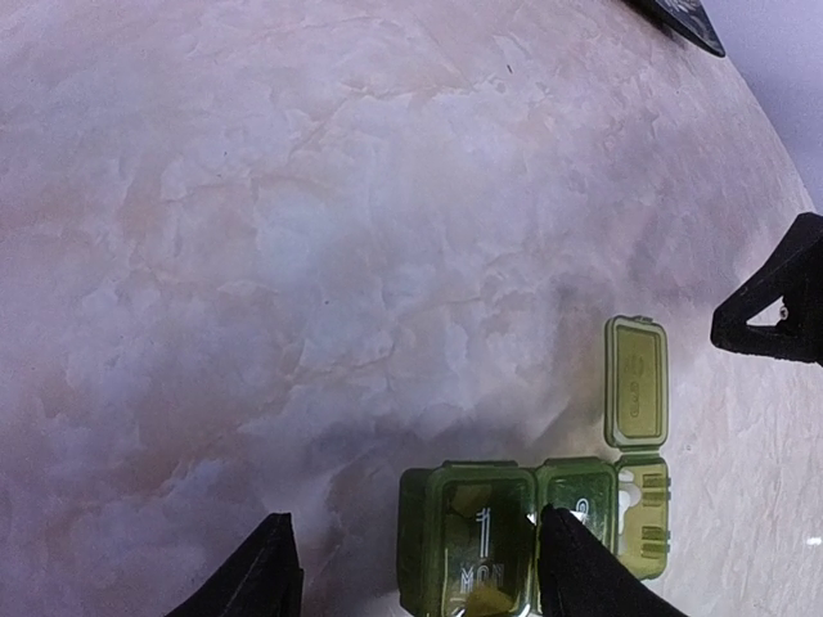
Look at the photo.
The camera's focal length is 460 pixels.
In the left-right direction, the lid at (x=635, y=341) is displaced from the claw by 6.9 centimetres to the right.
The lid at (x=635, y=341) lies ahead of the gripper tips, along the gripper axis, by 5.0 centimetres.
